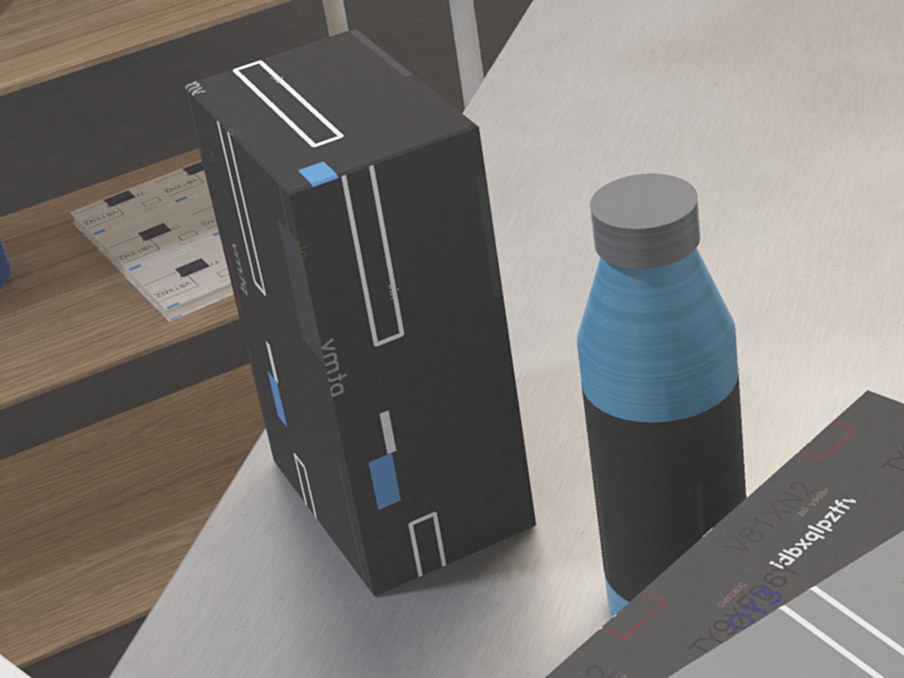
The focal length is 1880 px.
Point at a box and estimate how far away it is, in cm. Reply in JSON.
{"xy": [369, 301], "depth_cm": 56.8}
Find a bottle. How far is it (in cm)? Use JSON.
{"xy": [656, 383], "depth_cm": 53.0}
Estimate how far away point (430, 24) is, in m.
2.657
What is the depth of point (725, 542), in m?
0.475
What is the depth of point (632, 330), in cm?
52.7
